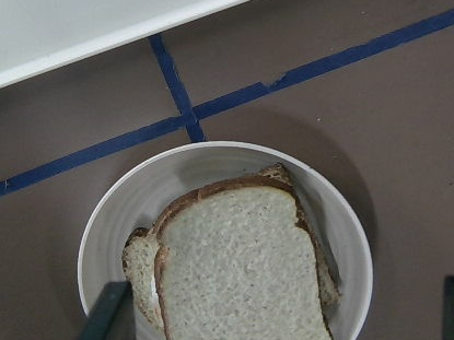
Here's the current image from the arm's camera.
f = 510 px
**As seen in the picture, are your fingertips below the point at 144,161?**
yes

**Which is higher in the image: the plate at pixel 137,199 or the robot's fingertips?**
the plate at pixel 137,199

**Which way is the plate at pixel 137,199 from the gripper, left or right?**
left

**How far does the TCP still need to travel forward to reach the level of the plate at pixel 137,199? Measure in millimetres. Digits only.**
183

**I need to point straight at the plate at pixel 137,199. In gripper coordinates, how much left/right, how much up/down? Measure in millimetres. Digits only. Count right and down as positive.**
(-87, 25)

